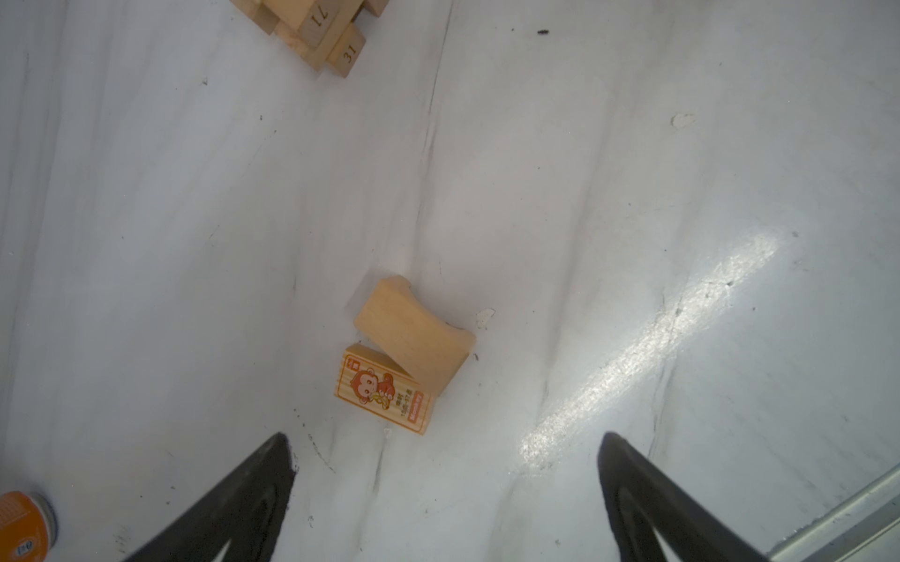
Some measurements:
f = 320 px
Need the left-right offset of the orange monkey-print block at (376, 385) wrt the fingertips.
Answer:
Looks like 39 millimetres left.
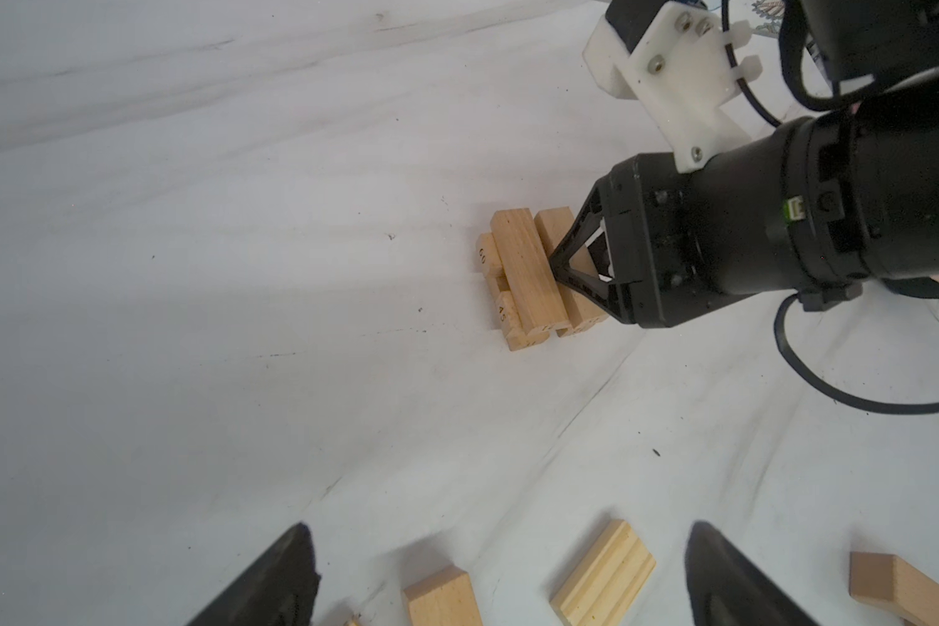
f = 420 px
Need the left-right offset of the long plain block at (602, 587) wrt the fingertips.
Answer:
Looks like 57 millimetres right.
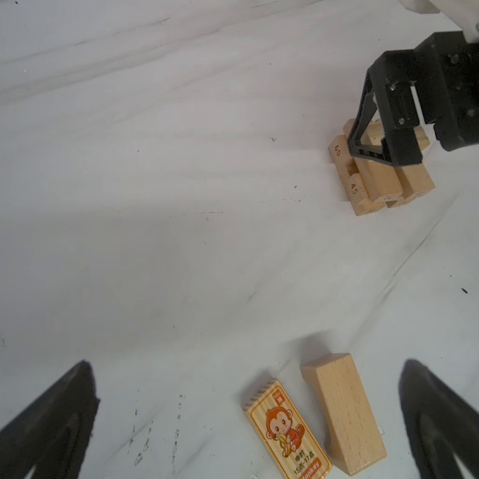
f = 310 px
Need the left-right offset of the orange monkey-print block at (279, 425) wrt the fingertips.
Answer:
Looks like 22 millimetres right.
